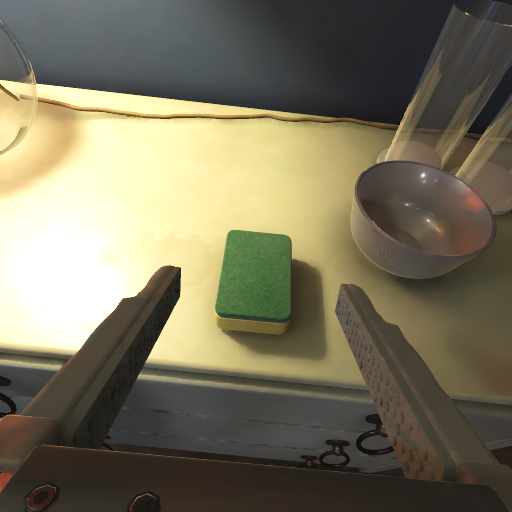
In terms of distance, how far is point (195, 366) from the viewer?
27.2 cm

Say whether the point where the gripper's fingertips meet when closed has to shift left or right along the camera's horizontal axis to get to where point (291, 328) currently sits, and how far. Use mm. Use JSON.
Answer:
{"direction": "right", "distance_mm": 31}

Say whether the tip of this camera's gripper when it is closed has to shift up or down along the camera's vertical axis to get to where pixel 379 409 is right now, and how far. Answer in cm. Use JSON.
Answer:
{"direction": "down", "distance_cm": 3.3}

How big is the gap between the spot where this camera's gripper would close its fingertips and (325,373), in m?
0.15

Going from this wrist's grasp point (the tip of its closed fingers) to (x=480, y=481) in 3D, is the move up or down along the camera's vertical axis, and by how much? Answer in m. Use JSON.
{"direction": "down", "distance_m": 0.029}

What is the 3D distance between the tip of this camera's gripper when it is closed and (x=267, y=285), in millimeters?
119

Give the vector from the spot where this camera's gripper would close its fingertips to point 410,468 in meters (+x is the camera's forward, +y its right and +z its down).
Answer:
(-0.083, 0.039, 0.038)

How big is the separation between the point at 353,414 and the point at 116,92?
2.020 ft

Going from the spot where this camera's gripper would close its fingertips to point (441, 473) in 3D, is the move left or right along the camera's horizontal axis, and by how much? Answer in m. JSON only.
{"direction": "right", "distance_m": 0.039}

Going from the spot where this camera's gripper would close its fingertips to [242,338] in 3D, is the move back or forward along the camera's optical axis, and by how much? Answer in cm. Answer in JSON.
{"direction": "forward", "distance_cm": 12.1}

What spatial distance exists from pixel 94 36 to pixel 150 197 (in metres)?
0.30

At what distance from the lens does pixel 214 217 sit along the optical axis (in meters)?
0.38

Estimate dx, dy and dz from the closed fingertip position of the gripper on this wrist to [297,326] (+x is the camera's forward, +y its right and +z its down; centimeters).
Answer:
(13.2, 3.7, 4.8)

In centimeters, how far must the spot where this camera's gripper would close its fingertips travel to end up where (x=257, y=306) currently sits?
10.8

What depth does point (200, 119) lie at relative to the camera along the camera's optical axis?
49.6cm

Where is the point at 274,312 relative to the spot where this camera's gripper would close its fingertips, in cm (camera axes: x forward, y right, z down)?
(10.3, 1.4, 3.0)

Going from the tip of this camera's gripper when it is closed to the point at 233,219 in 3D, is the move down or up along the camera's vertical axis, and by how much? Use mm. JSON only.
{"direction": "up", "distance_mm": 60}

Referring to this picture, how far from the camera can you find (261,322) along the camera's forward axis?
10.81 inches

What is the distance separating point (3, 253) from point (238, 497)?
1.220 feet

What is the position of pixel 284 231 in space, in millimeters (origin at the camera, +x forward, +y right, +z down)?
(370, 33, -28)
